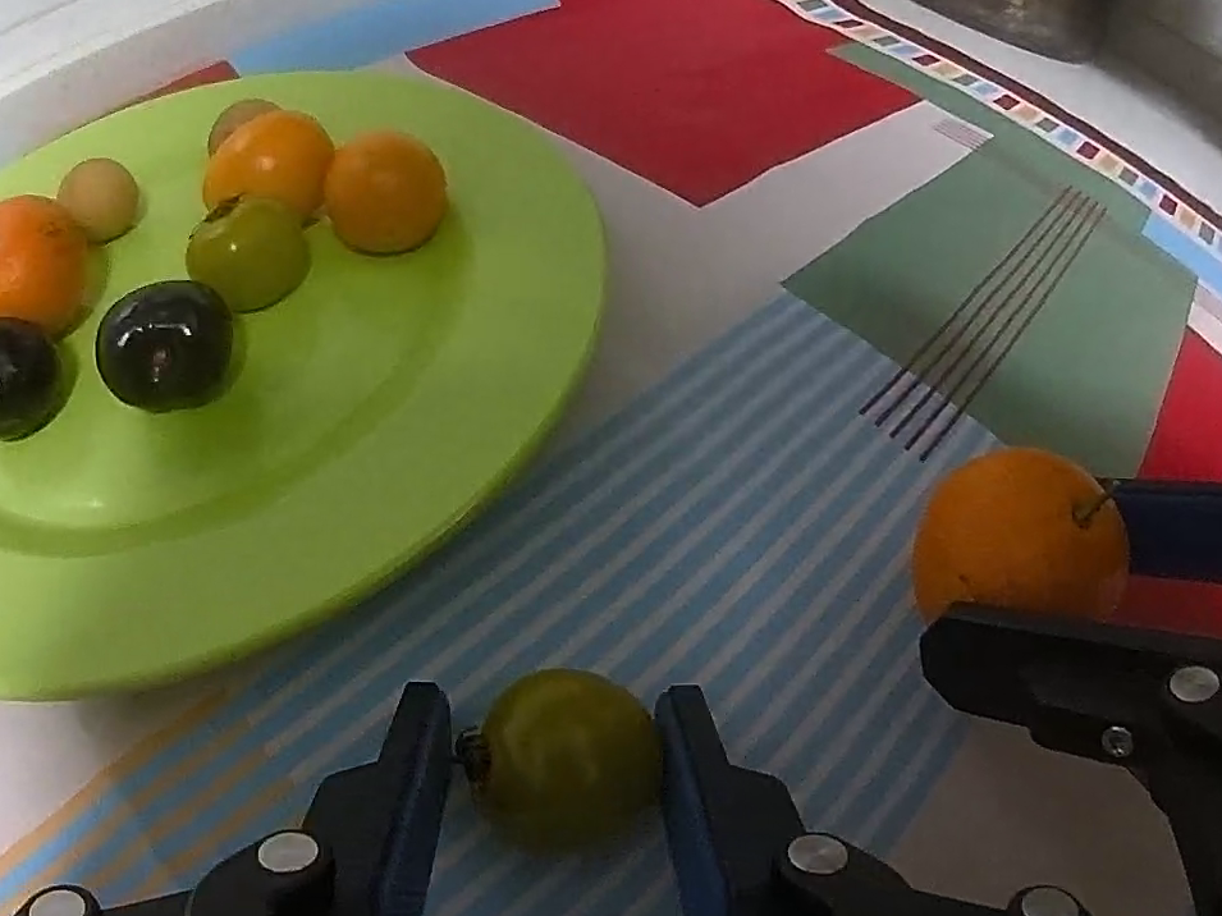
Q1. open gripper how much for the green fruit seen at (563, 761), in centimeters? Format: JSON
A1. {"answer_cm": 2.7}

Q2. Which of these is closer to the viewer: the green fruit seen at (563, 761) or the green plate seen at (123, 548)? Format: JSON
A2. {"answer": "green fruit"}

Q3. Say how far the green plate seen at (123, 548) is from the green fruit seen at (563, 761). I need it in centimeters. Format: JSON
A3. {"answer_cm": 9.4}

